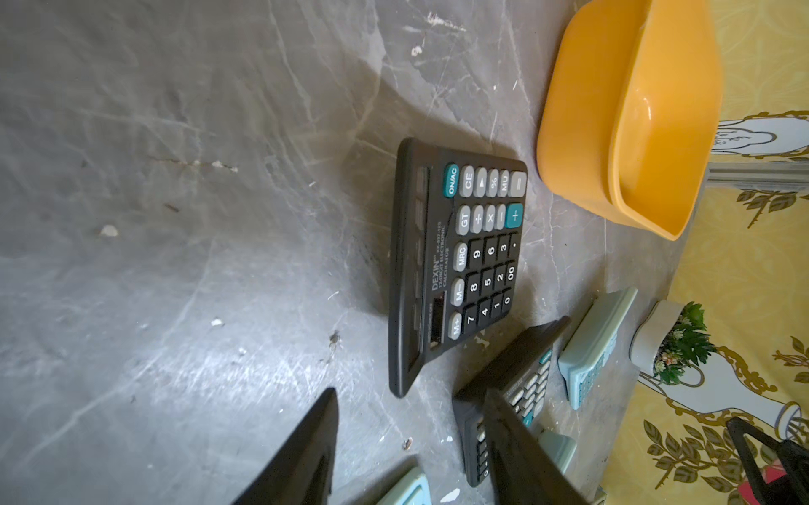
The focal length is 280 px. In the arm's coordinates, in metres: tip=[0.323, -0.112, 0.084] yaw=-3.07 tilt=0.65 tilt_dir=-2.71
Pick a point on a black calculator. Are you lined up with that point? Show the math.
Black calculator: pixel (459, 200)
Where the gripper would land, going straight down: (324, 311)
Offset right in the image: about 0.077 m
Offset up in the image: about 0.055 m
Image right, in the arm's axes = (cos(yaw), sin(yaw)) = (cos(-3.07), sin(-3.07)) = (-0.997, -0.072)
Image up, in the arm's axes = (-sin(yaw), cos(yaw)) = (0.072, -0.997)
Move = offset right * image right + offset up * image up = 0.077 * (-0.997, -0.072) + 0.055 * (0.072, -0.997) = (-0.073, -0.060) m
Target = tip + move = (0.323, -0.112) + (-0.073, -0.060) = (0.250, -0.172) m
Distance to move = sqrt((-0.073)^2 + (-0.060)^2) = 0.094 m
Lined up (within 0.02 m)? 0.094 >= 0.02, so no
